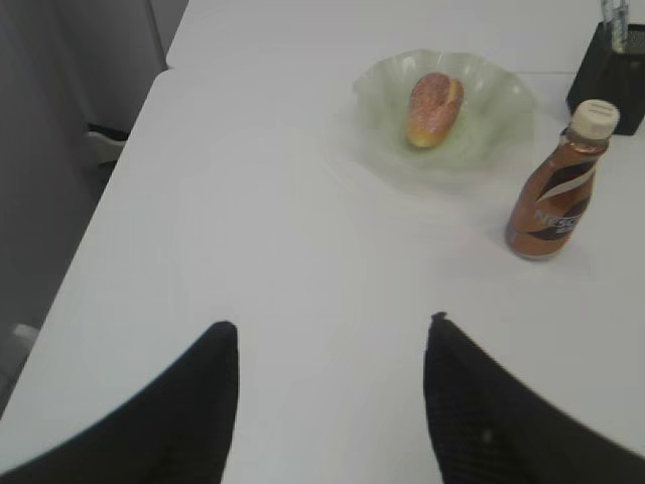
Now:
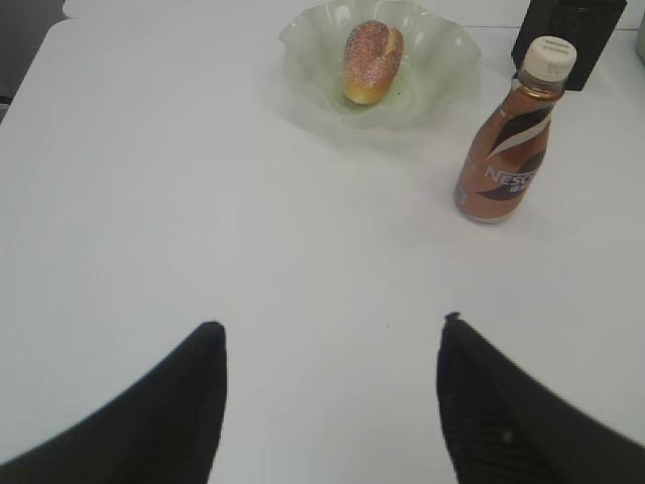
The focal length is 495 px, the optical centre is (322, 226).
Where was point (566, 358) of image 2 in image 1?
[605, 387]
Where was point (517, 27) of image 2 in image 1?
[573, 73]
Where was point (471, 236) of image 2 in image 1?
[520, 271]
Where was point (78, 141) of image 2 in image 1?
[180, 174]
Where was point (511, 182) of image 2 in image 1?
[557, 224]
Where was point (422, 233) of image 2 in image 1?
[475, 266]
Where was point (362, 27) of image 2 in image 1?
[426, 79]
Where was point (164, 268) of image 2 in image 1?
[250, 285]
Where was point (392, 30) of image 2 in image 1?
[454, 81]
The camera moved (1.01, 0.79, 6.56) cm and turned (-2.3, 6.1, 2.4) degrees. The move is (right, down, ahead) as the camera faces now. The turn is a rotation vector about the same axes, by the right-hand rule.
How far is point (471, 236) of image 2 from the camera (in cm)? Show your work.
Match in image 1: (520, 271)
Lens distortion: small
With the camera's turn undone = (520, 271) rotated by (2.3, -6.1, -2.4) degrees = (462, 243)
Parallax in x = 462 - 471 = -9 px, too small to triangulate
Depth ~ 44.2 cm
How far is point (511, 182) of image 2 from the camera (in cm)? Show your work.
Match in image 1: (557, 224)
Lens distortion: small
With the camera's turn undone = (557, 224) rotated by (2.3, -6.1, -2.4) degrees = (495, 196)
Parallax in x = 495 - 511 = -16 px
Pixels from centre = 495 - 322 = 173 px
Depth = (focal length * move right - pixels from centre * move ahead) / parallax = (495 * 1.01 - 173 * 6.56) / (-16) = (499.95 - 1134.88) / (-16) = -634.93 / (-16) = 39.7 cm
